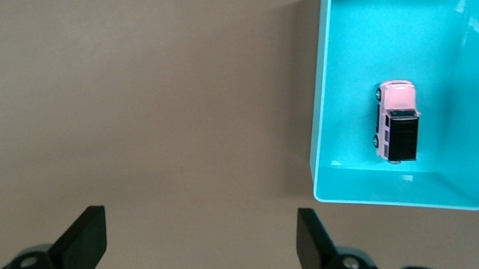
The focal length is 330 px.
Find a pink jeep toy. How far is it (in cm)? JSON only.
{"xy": [395, 137], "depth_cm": 49.2}
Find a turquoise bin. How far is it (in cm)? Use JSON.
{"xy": [418, 27], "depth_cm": 50.3}
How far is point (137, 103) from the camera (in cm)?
57.4
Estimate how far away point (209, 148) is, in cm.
58.0
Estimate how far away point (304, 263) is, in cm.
13.6
